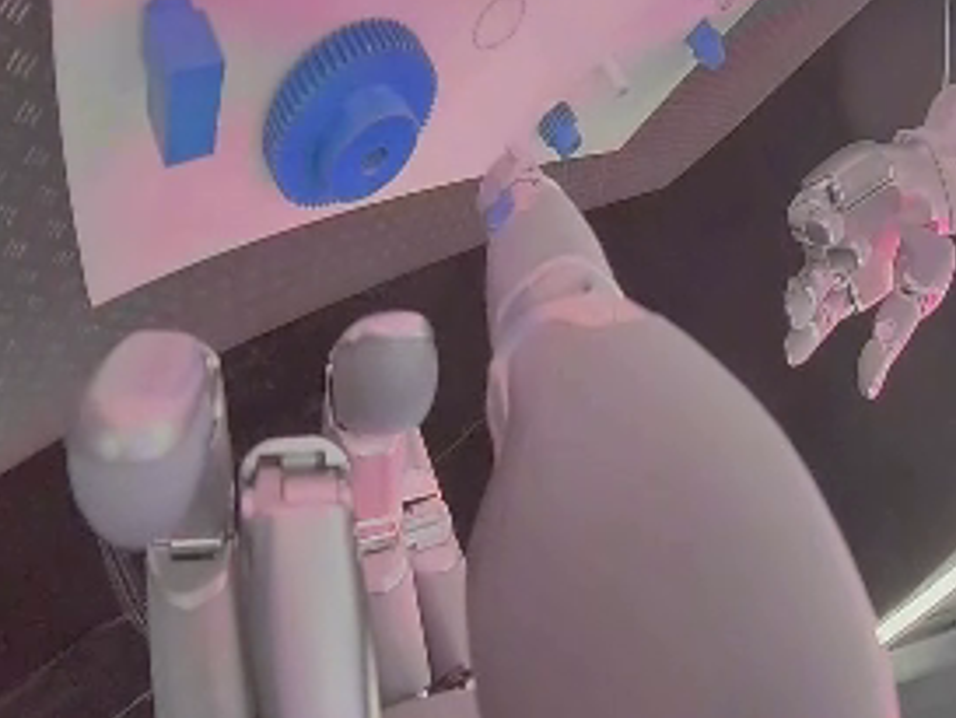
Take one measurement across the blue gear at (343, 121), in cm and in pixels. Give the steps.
Physical size ~ 5.6 cm
Edge pixels: (280, 184), (419, 46)
Size in pixels = sqrt((419 - 280)**2 + (184 - 46)**2) = 196 px
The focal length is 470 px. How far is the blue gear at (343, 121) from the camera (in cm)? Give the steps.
Depth = focal length * physical size / size in pixels = 470 * 5.6 / 196 = 13.4 cm
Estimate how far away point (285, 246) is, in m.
0.193
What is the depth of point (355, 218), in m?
0.216
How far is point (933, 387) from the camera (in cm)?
87.3
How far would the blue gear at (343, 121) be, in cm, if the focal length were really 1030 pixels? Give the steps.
Depth = focal length * physical size / size in pixels = 1030 * 5.6 / 196 = 29.4 cm
